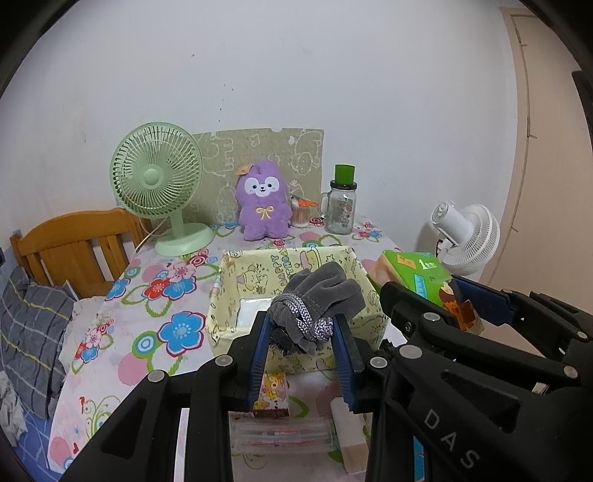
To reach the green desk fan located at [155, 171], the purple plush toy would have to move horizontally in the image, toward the left.
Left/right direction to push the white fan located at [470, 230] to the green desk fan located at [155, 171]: left.
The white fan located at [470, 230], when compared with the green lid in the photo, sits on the right.
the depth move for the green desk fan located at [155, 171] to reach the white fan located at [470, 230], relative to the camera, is farther
